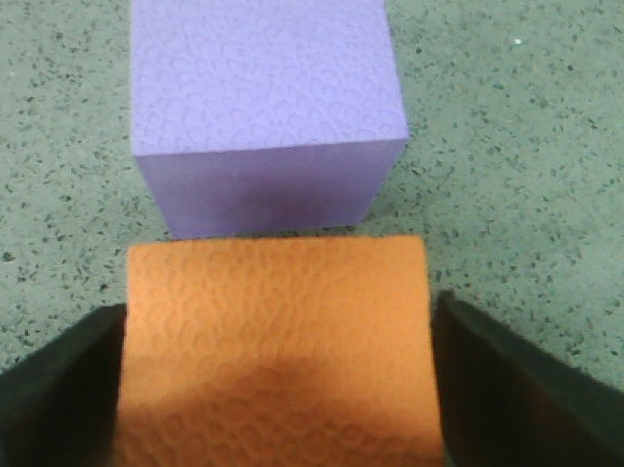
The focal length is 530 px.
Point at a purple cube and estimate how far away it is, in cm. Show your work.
Location: (268, 126)
Opposite edges: (133, 109), (403, 109)
Span in the image = 403 - 133 = 270 px
Actual span ≈ 6.0 cm
Distance = focal length · actual span / span in the image = 530 · 6.0 / 270 = 11.8 cm
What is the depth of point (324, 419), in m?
0.091
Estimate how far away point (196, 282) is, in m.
0.100
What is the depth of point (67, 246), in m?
0.165
